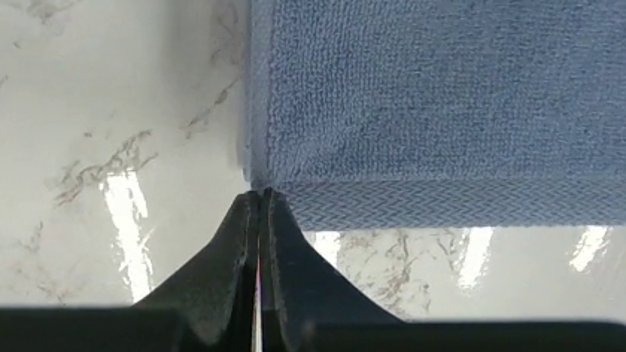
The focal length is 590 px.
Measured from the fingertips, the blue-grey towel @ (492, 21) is 3 inches away.
